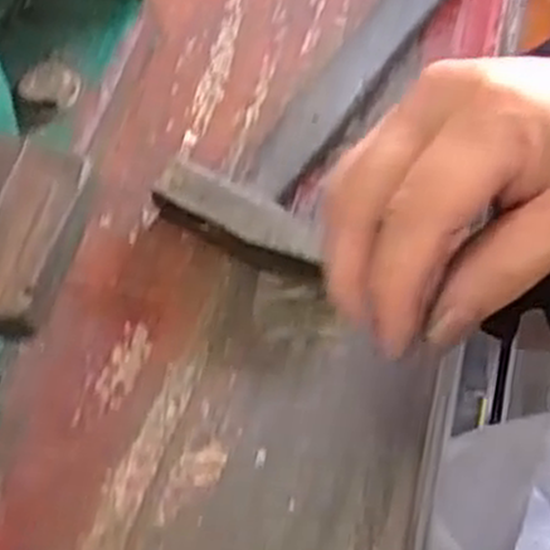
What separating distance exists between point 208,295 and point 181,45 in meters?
0.125

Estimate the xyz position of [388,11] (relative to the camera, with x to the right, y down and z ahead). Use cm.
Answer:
(4.7, -11.1, 41.4)

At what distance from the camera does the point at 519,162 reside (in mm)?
262

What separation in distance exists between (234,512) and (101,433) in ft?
0.183

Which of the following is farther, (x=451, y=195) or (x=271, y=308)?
(x=271, y=308)

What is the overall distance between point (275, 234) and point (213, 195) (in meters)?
0.029

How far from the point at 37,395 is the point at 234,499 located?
0.270 ft

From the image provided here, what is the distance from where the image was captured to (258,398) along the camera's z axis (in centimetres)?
35.4

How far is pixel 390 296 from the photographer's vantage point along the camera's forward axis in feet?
0.878

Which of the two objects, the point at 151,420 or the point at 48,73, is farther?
the point at 48,73

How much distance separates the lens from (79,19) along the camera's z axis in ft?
1.407

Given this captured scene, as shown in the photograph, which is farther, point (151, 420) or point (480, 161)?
point (151, 420)

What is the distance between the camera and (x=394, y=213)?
26.9 cm

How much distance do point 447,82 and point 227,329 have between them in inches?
5.48

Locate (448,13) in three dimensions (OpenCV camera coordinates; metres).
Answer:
(0.075, -0.113, 0.423)

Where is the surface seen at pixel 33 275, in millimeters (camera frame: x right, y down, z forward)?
(-67, 0, 292)

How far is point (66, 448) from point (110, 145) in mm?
124

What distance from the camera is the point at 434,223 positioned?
26.4 cm

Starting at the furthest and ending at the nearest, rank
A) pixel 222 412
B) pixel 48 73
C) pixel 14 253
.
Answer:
1. pixel 48 73
2. pixel 222 412
3. pixel 14 253

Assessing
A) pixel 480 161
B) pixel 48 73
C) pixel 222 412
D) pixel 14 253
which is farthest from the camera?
pixel 48 73

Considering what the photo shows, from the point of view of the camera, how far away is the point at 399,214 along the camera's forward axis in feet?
0.878

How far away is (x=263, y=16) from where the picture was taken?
17.34 inches

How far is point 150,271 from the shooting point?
0.386 metres
